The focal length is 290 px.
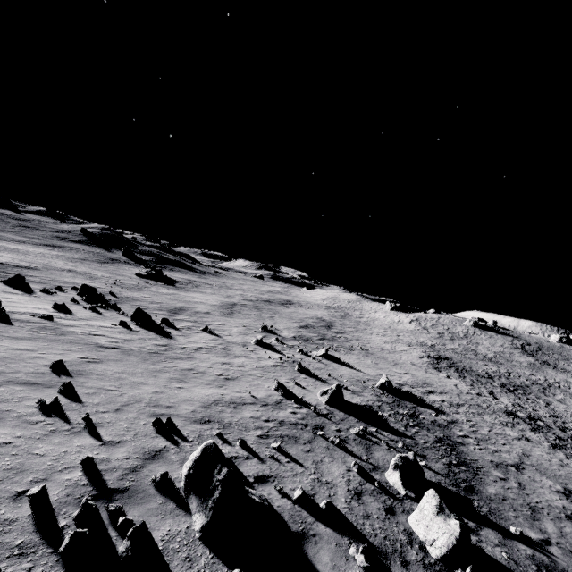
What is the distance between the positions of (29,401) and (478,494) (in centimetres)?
1623

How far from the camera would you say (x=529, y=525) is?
1038cm

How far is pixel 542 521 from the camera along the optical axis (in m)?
10.9

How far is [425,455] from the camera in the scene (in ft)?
45.0

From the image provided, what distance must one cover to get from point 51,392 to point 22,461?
370 cm

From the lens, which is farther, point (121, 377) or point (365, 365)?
point (365, 365)

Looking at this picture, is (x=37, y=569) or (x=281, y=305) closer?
(x=37, y=569)

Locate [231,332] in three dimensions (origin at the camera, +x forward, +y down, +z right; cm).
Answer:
(3038, 489, -574)

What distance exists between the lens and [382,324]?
6819 cm

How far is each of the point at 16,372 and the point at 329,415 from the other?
1344 cm

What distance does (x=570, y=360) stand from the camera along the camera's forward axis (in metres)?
59.2

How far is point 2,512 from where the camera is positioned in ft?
15.7

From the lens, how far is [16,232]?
75562mm

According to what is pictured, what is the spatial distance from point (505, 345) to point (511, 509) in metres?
65.3

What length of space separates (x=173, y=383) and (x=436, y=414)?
689 inches

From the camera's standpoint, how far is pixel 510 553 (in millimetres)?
8414

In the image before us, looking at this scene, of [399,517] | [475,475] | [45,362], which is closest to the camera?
[399,517]

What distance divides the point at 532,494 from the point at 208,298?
4816cm

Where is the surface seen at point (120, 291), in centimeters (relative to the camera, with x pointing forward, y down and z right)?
(3788, 77, -2196)

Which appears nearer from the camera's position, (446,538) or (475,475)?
(446,538)

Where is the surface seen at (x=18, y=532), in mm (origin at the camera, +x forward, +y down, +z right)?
(4590, 3952, -4296)

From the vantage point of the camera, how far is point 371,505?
8695 millimetres

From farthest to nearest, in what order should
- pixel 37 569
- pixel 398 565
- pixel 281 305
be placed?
1. pixel 281 305
2. pixel 398 565
3. pixel 37 569
